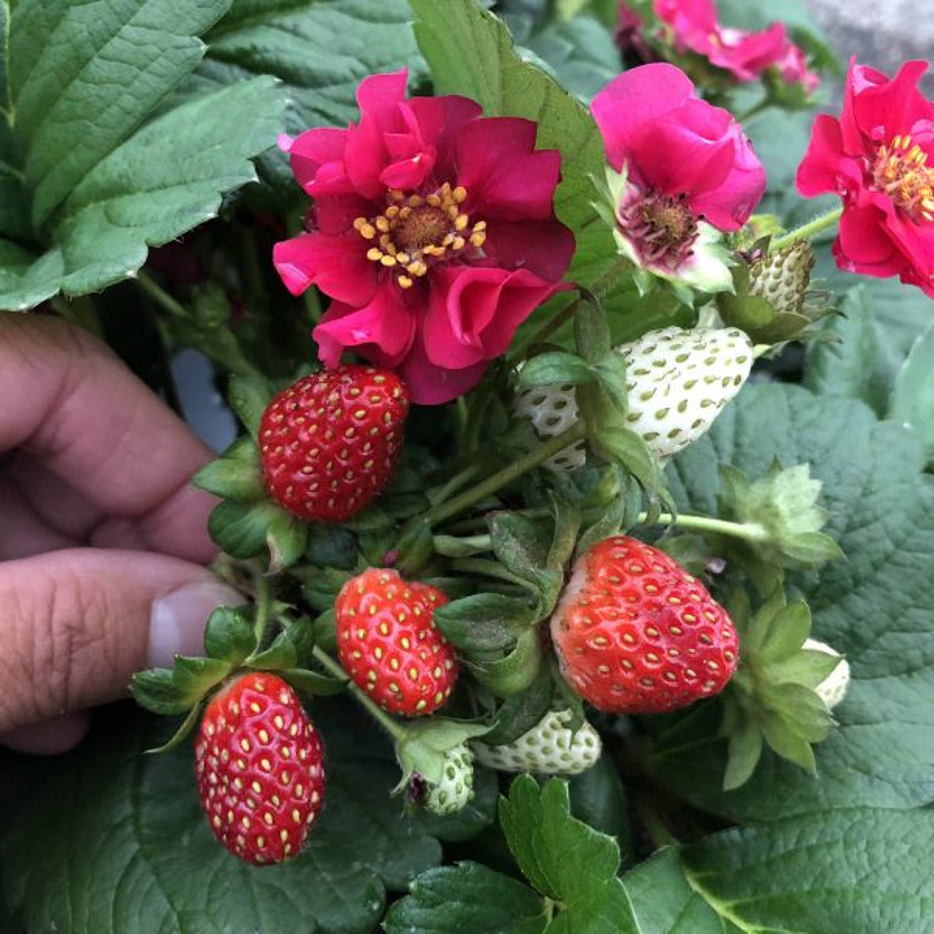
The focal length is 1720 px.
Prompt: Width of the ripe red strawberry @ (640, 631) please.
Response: around 0.022 m

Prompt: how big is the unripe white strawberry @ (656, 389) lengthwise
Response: around 0.027 m

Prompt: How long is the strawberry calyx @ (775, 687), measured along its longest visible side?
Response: around 0.026 m

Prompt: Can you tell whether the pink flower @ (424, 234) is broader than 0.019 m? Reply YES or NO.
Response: YES

